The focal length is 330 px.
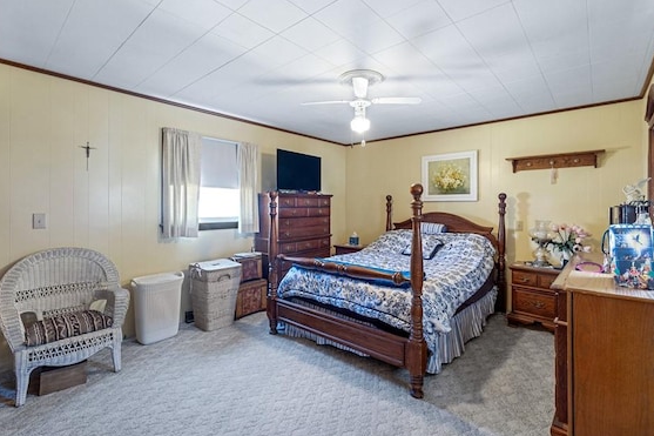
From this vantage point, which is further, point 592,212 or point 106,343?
point 592,212

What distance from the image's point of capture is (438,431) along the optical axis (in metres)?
2.07

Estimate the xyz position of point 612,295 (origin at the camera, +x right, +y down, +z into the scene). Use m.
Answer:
(1.30, 0.35, 1.48)

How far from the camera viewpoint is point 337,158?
5974 mm

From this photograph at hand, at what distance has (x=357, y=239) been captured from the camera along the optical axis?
18.2ft

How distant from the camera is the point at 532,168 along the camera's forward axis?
4.07 meters

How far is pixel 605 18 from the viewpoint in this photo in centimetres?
200

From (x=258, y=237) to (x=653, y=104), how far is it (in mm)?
4292

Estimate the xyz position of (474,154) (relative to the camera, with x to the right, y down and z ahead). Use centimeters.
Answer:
(205, -88, 453)

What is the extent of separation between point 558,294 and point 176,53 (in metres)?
3.09

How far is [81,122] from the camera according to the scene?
125 inches

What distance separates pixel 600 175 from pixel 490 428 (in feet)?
10.4

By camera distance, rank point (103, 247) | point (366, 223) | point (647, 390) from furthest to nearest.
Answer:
point (366, 223), point (103, 247), point (647, 390)

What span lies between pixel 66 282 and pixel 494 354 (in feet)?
13.0

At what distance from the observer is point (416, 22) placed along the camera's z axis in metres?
2.08

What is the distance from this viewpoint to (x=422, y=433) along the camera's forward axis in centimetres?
206

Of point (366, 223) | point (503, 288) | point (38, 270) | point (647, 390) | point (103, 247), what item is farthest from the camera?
point (366, 223)

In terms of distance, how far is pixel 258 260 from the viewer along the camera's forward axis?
4413 millimetres

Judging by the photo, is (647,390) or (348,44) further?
(348,44)

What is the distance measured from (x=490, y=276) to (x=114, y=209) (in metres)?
4.27

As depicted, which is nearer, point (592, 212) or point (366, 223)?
point (592, 212)

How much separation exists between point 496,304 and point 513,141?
2123mm

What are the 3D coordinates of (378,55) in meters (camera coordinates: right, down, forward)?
(0.40, -1.26, 2.54)
